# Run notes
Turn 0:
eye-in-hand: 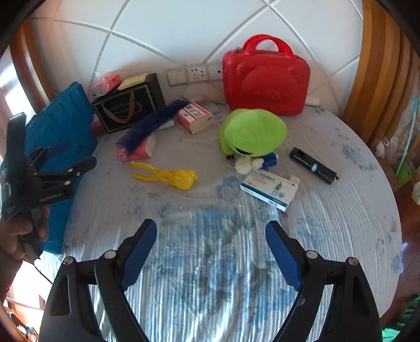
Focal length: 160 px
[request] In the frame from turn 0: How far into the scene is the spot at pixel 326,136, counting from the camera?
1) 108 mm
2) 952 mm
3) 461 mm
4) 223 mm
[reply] 3) 461 mm
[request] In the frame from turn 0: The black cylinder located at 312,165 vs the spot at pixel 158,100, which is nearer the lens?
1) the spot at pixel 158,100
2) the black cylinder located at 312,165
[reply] 2) the black cylinder located at 312,165
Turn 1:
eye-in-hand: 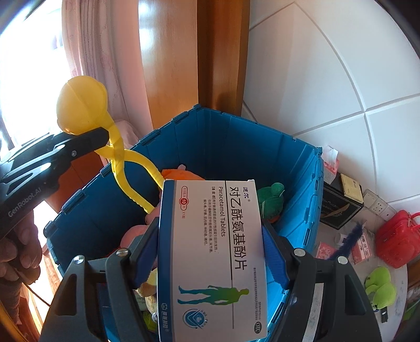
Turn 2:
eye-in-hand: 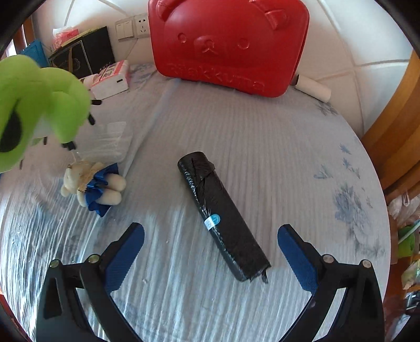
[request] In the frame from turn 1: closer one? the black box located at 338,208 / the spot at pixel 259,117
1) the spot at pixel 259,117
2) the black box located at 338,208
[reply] 2) the black box located at 338,208
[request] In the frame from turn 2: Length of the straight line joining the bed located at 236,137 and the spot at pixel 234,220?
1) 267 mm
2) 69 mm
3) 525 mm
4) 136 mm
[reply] 4) 136 mm
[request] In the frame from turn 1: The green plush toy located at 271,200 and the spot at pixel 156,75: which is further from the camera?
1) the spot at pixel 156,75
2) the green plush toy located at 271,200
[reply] 1) the spot at pixel 156,75
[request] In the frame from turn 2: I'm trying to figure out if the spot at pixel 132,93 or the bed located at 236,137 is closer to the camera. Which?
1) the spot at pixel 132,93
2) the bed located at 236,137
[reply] 2) the bed located at 236,137
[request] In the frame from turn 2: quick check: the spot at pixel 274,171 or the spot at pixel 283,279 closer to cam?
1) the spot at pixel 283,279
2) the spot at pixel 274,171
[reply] 1) the spot at pixel 283,279
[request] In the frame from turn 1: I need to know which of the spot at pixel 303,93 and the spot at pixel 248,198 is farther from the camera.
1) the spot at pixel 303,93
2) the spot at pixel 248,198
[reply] 1) the spot at pixel 303,93
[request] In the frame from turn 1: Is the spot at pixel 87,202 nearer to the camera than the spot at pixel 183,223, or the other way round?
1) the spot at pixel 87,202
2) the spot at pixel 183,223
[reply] 2) the spot at pixel 183,223
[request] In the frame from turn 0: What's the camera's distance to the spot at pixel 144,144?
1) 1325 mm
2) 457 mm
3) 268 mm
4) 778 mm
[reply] 2) 457 mm
